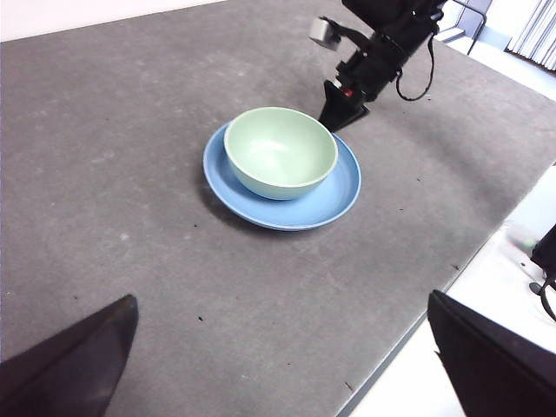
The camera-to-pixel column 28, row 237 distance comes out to 42.6 centimeters.
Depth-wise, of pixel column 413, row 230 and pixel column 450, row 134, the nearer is pixel column 413, row 230.
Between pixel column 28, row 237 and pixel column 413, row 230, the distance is 46.2 centimeters.
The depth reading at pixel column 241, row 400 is 35.3 centimeters.
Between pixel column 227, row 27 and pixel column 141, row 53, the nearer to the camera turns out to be pixel column 141, row 53.
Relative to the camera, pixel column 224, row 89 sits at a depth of 68.5 centimeters.
